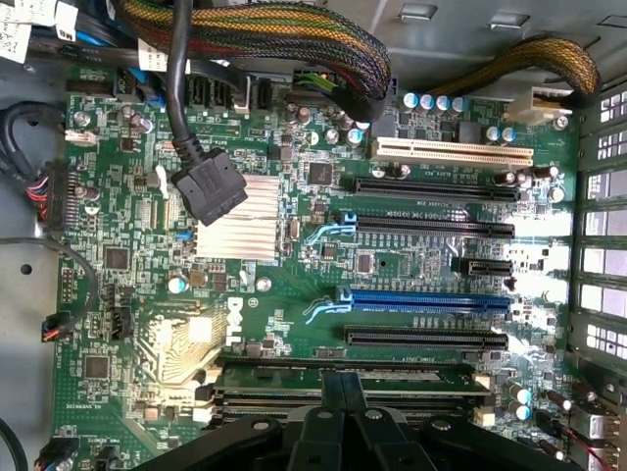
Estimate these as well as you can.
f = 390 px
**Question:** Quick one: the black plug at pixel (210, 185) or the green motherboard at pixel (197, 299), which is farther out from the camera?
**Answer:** the green motherboard

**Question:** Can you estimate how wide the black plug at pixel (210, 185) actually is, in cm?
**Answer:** 2.2 cm

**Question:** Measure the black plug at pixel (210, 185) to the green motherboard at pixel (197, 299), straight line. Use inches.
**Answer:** 3.5 in

